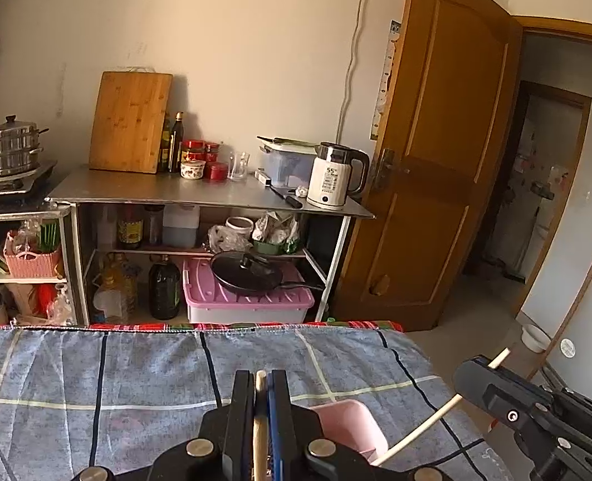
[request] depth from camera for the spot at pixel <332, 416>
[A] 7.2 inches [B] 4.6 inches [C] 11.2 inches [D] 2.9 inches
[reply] C
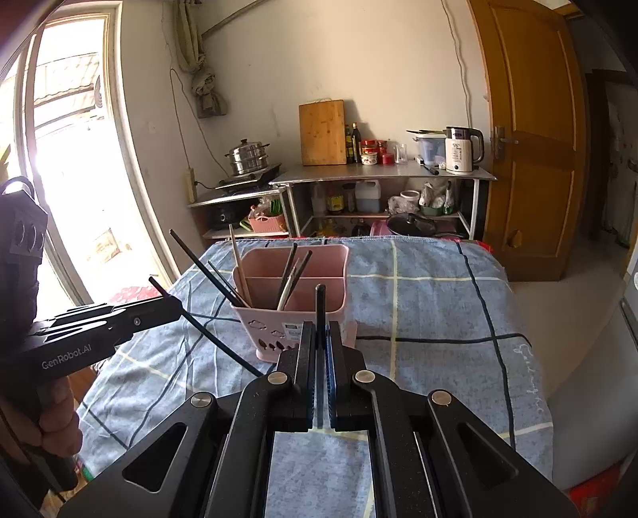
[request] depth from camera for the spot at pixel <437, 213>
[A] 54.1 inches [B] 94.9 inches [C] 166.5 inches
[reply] A
